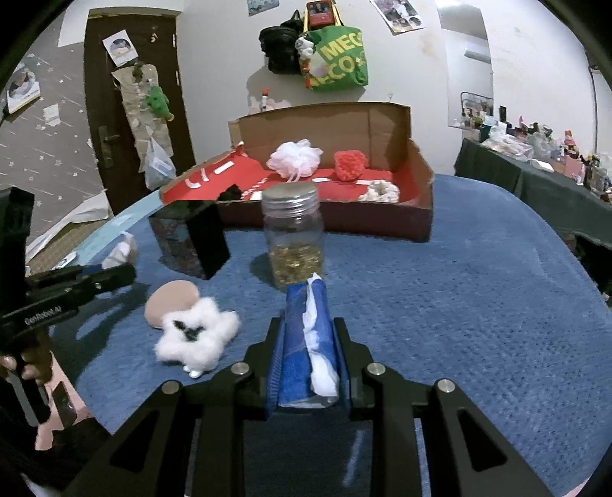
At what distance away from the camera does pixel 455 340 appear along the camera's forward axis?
4.98 inches

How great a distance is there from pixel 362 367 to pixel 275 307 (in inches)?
4.08

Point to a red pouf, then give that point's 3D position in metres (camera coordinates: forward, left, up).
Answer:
(350, 164), at (0.352, -0.071, 0.164)

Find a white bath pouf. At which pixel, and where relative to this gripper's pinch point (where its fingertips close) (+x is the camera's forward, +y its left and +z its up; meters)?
[295,159], offset (0.247, 0.021, 0.220)

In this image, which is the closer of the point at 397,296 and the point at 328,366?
the point at 328,366

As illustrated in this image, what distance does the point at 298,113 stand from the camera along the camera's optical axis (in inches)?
15.45

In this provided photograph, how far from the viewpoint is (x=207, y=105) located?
1.250 metres

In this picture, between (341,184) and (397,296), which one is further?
(341,184)

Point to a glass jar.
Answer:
(295, 237)

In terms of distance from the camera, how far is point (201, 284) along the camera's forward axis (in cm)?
20.3

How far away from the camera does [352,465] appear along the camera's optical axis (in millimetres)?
79

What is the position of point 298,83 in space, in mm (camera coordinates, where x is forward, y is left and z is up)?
(1043, 46, 1036)

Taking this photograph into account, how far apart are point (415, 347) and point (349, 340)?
0.203 feet

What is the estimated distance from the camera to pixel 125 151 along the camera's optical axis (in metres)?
0.943

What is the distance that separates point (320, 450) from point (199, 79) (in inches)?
74.45

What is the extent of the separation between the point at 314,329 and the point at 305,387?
0.095 feet

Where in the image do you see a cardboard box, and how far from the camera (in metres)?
(419, 214), 0.196 metres

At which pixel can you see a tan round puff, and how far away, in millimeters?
[172,302], 172 millimeters

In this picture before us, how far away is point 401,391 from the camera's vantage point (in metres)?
0.064

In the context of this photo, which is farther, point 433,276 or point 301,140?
point 301,140

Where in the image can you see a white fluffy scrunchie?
(195, 338)

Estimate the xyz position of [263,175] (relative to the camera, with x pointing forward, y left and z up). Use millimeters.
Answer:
(460, 91, 188)

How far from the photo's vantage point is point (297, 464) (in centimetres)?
8.3
